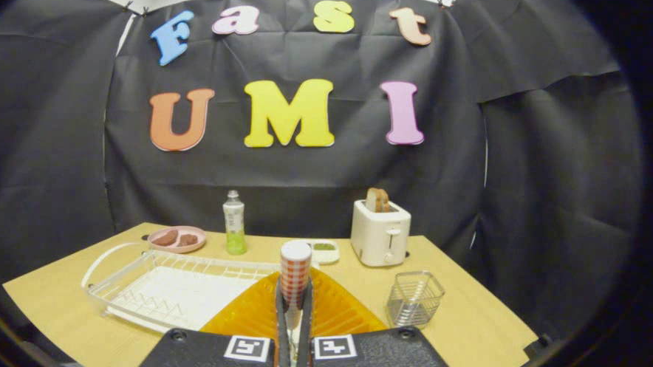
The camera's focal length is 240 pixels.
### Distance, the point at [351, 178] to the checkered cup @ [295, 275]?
0.837 meters.

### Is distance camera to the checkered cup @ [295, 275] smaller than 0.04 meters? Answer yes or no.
No.

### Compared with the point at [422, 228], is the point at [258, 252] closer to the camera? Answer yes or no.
Yes.

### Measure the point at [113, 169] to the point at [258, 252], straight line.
0.805 meters.

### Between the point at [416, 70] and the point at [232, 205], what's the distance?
0.986 meters.

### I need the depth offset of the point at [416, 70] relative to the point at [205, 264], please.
0.377 meters.

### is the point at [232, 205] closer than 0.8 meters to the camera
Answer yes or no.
Yes.

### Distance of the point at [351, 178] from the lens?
0.926 meters.

